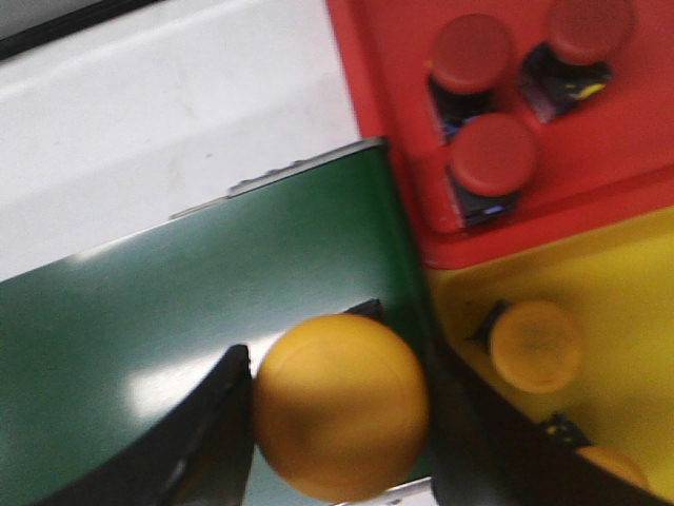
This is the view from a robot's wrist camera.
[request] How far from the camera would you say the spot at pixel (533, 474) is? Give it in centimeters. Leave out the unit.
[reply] 6.6
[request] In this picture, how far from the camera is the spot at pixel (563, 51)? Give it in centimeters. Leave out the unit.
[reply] 23.3
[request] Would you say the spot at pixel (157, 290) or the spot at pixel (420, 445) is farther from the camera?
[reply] spot at pixel (157, 290)
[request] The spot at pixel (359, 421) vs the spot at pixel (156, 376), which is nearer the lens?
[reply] spot at pixel (359, 421)
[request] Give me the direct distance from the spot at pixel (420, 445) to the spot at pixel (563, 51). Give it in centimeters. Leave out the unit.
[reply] 20.2
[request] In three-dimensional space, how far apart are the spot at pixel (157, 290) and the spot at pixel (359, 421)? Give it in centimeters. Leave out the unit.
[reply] 18.2
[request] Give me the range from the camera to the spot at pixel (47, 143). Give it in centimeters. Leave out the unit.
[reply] 35.7
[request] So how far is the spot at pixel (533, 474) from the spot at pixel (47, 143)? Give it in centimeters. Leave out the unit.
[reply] 37.7
